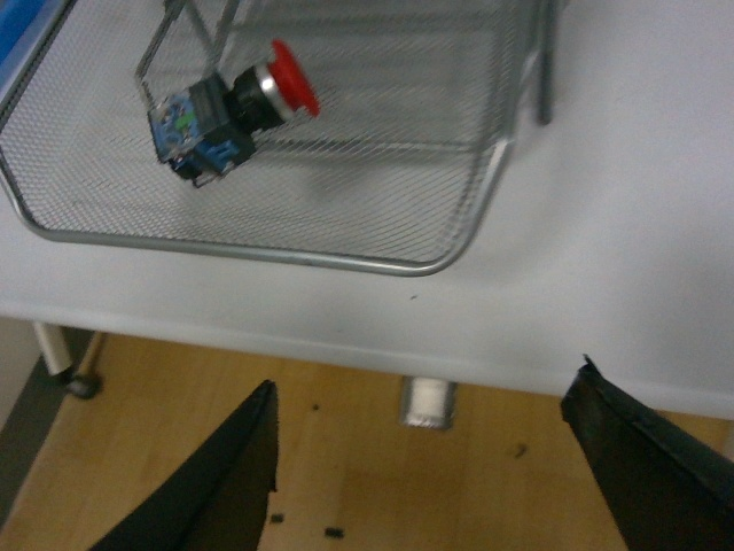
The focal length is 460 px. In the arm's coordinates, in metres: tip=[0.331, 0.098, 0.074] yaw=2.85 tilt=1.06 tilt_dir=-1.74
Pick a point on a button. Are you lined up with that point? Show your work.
Button: at (224, 109)
Spot straight below the gripper: (469, 525)
Gap right in the picture ≈ -0.086 m
Gap up in the picture ≈ 0.147 m
Picture right, in the arm's axes = (cos(yaw), sin(yaw)) = (cos(2.85), sin(2.85)) = (-0.958, 0.287)
Picture up, in the arm's axes = (-sin(yaw), cos(yaw)) = (-0.287, -0.958)
Move = gap right · picture right + gap up · picture up = -0.086 · (-0.958, 0.287) + 0.147 · (-0.287, -0.958) = (0.040, -0.166) m
Target = tip + move = (0.331, 0.098) + (0.040, -0.166) = (0.371, -0.068) m
Length of the move = √(0.040² + (-0.166)²) = 0.171 m
Lined up (within 0.02 m)? 0.171 ≥ 0.02, so no
